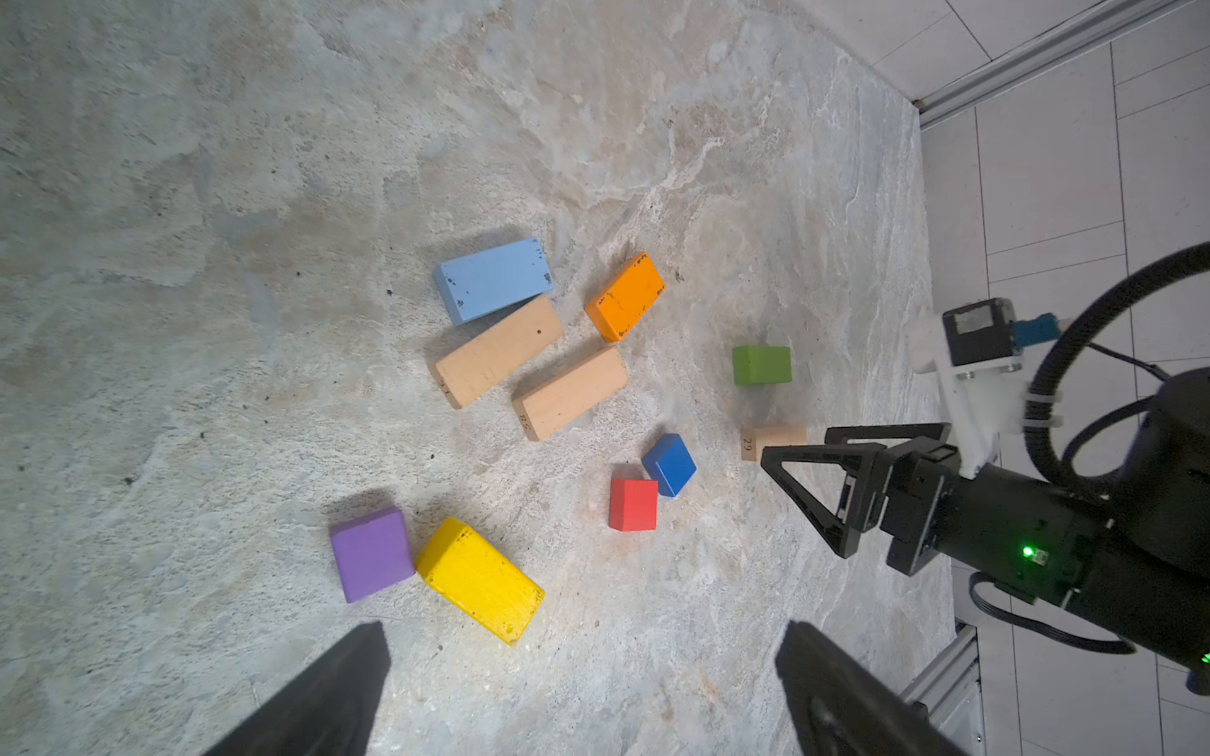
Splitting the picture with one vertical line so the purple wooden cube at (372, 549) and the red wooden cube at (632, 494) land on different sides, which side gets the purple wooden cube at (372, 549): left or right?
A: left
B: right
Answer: A
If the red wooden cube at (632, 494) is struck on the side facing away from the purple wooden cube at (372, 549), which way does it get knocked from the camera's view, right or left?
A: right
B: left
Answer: B
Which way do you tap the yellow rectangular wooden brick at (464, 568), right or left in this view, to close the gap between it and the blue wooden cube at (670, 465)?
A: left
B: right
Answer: B
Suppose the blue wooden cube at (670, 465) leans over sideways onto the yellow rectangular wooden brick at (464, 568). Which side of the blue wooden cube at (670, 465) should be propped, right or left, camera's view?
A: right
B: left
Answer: B
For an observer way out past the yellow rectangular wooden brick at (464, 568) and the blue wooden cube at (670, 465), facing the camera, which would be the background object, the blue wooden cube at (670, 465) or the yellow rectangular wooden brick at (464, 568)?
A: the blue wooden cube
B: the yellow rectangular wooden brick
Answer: B
